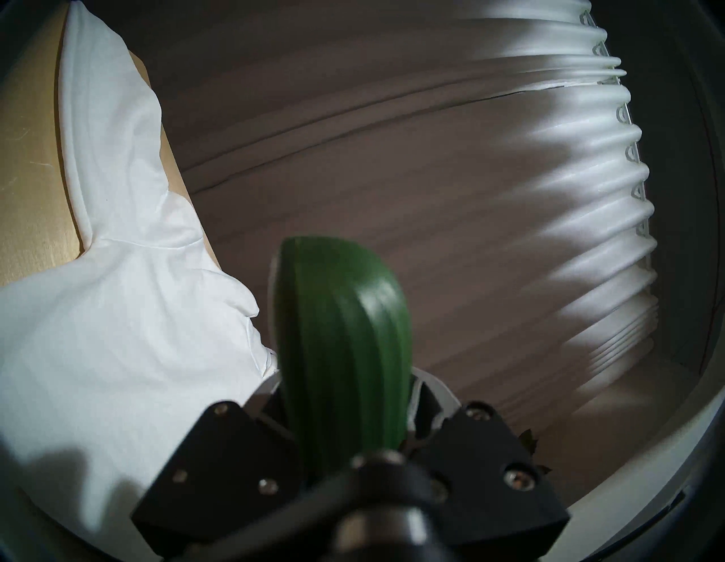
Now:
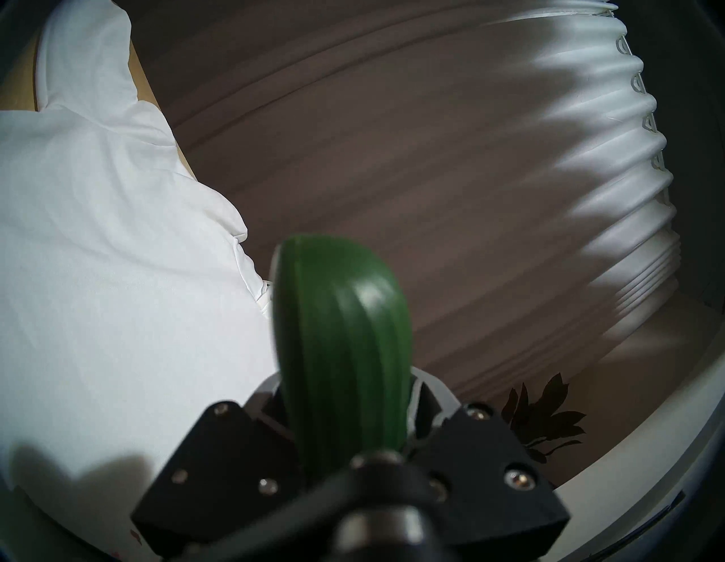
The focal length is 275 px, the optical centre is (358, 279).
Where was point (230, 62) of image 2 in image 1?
[248, 111]
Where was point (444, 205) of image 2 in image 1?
[434, 265]
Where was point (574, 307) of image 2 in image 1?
[549, 365]
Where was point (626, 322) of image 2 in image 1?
[598, 379]
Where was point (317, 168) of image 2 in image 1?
[319, 221]
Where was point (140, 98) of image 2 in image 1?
[170, 189]
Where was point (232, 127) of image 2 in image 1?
[243, 175]
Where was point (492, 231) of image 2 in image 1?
[476, 291]
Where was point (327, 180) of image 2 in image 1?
[328, 233]
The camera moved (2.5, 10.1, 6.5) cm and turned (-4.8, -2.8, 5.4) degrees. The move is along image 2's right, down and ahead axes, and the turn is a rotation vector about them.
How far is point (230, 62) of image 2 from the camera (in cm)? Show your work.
Same point in image 1: (248, 111)
Lens distortion: too large to triangulate
Estimated depth ~ 78.9 cm
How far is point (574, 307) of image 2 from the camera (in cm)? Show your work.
Same point in image 1: (549, 365)
Lens distortion: too large to triangulate
Estimated depth ~ 128.3 cm
